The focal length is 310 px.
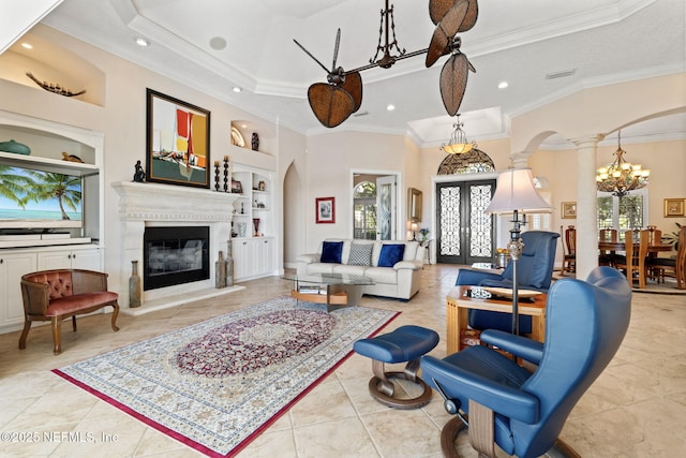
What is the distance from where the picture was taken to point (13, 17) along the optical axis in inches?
74.1

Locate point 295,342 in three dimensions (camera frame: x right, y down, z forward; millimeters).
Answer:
(-467, 1112, 2994)

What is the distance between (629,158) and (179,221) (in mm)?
10239

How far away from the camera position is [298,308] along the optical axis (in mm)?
4184

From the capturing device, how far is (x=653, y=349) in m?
2.93

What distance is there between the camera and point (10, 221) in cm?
333

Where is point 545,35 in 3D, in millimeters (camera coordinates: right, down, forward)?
(2516, -2403, 3809)

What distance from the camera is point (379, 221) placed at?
8.05 m

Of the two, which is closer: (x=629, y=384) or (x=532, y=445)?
(x=532, y=445)

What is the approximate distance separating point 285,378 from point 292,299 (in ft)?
7.71

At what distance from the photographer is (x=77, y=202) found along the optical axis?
397cm

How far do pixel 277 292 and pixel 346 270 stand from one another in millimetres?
1252

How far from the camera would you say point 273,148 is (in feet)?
22.2

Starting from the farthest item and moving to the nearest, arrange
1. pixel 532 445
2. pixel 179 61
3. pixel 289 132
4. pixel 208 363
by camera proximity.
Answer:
pixel 289 132 → pixel 179 61 → pixel 208 363 → pixel 532 445

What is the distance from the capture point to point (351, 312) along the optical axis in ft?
13.2

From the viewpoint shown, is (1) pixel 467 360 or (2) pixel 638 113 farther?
(2) pixel 638 113

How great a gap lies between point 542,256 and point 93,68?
19.1 ft

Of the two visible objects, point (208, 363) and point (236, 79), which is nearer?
point (208, 363)

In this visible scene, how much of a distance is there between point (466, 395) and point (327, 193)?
653 cm

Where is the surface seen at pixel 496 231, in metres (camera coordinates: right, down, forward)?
(4.20, 0.06, 8.35)

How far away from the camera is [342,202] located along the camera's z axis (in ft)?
24.0

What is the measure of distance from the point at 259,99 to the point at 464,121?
212 inches

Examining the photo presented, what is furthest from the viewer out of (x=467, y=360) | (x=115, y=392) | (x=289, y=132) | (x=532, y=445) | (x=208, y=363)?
(x=289, y=132)
